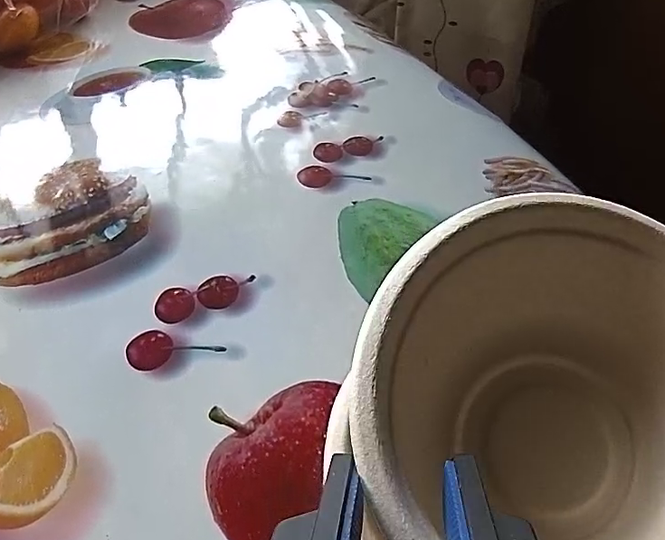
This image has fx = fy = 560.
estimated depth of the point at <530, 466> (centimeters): 16
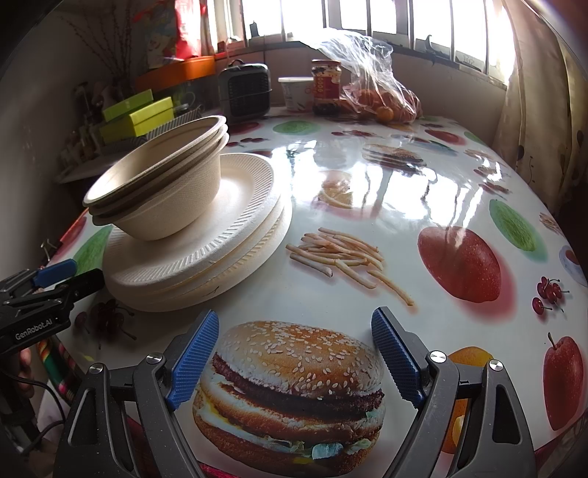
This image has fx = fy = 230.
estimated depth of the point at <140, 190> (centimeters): 10
